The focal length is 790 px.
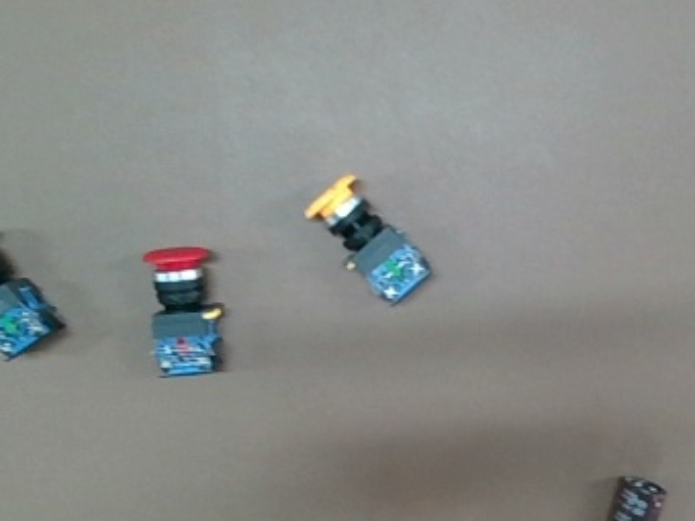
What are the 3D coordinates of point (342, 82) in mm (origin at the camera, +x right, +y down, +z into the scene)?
(-2, -110, 509)

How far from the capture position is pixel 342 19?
50.6 cm

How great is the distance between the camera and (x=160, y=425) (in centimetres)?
53.8

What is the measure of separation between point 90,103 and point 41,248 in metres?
0.097

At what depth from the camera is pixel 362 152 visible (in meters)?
0.511

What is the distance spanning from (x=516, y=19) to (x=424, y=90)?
0.235ft

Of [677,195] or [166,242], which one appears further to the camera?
[166,242]

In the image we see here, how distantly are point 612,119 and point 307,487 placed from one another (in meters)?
0.314

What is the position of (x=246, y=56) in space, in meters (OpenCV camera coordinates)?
(-0.060, -0.125, 0.514)

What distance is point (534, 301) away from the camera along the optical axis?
1.664 ft

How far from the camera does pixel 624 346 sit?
50.4cm

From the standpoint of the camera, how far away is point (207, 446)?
53.6 centimetres

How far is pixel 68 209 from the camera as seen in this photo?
533mm

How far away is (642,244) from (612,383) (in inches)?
3.71

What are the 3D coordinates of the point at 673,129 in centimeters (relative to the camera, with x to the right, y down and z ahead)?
(20.7, -8.4, 49.0)

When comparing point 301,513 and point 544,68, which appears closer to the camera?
point 544,68

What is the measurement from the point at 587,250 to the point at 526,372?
90mm

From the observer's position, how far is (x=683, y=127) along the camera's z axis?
0.490 m

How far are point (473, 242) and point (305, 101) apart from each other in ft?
0.448

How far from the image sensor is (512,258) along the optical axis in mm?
507
